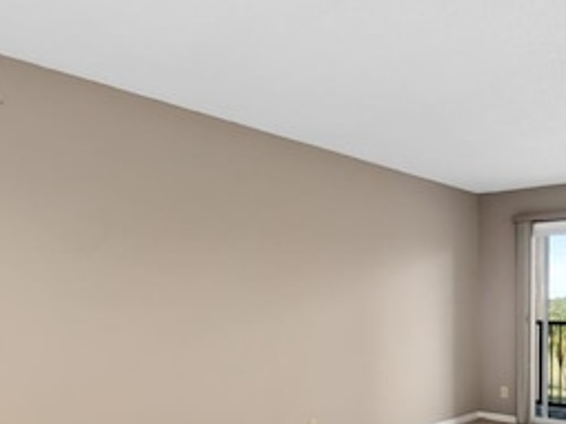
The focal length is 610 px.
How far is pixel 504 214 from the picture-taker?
6366mm

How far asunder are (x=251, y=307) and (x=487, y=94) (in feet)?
6.12

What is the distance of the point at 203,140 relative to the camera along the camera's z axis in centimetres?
383

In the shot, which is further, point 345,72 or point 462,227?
point 462,227

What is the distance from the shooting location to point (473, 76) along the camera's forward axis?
10.8 feet

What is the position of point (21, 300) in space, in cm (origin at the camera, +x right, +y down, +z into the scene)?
(-124, 43, 283)

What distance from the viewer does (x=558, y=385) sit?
623 cm

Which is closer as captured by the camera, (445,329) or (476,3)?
(476,3)

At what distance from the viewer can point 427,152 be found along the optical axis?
482cm

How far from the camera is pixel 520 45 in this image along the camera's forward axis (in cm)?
292

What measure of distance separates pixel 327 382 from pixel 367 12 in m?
2.76

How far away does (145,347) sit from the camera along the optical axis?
3.31m

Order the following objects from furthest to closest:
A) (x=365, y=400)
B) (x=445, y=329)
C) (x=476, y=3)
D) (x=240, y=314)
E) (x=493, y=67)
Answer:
(x=445, y=329) > (x=365, y=400) > (x=240, y=314) > (x=493, y=67) > (x=476, y=3)

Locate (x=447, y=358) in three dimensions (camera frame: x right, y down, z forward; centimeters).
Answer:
(157, 143, 580)

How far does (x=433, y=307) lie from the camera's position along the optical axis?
5.70 m

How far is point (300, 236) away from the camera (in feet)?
14.5

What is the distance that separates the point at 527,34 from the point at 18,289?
8.32 feet

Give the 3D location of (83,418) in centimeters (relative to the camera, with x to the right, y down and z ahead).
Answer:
(-102, 106, 297)

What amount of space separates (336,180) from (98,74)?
2.12 meters

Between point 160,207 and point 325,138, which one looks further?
point 325,138

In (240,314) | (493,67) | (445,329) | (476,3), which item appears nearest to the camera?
(476,3)

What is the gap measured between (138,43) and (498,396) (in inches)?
198

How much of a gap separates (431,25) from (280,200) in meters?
1.83
